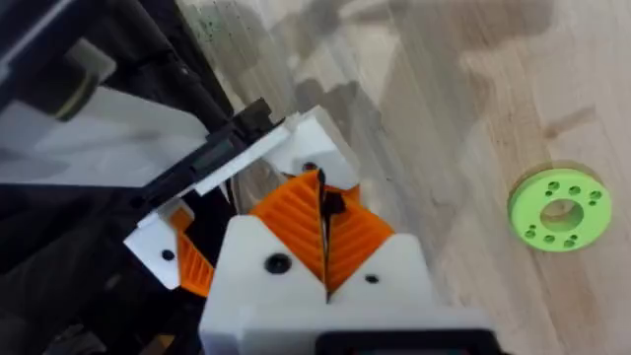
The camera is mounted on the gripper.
### Please identify which of the spot at pixel (594, 266) and the spot at pixel (568, 76) is nearest the camera.
the spot at pixel (568, 76)

### Which is the far one, the spot at pixel (335, 220) or the spot at pixel (223, 92)?
the spot at pixel (223, 92)

### Estimate the camera's range to the spot at pixel (223, 103). Spell it out.
sixteen inches

